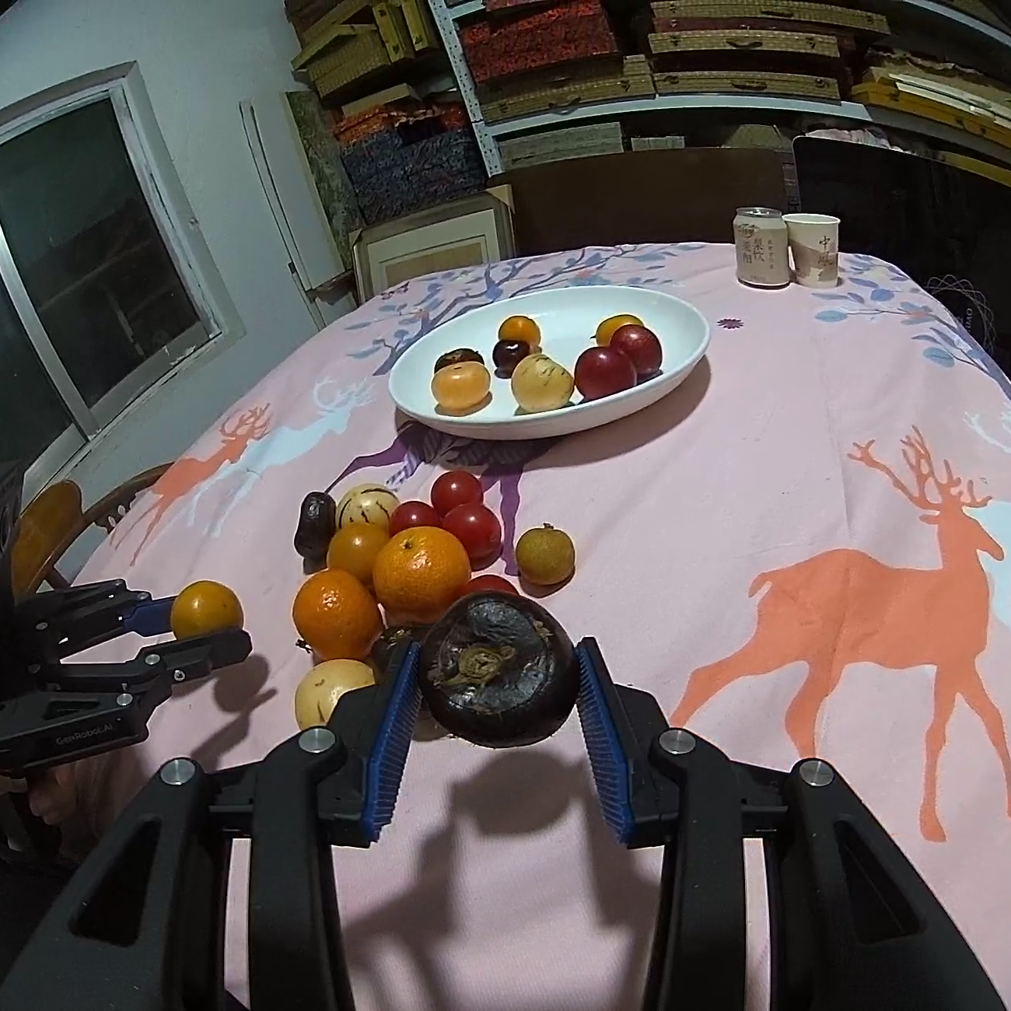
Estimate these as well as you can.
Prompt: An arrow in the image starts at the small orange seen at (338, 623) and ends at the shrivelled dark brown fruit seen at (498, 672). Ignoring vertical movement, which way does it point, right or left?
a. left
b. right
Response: b

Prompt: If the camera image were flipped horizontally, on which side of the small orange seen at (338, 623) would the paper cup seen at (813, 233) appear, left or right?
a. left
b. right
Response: a

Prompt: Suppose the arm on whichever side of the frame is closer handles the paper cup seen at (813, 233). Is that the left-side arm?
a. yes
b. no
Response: b

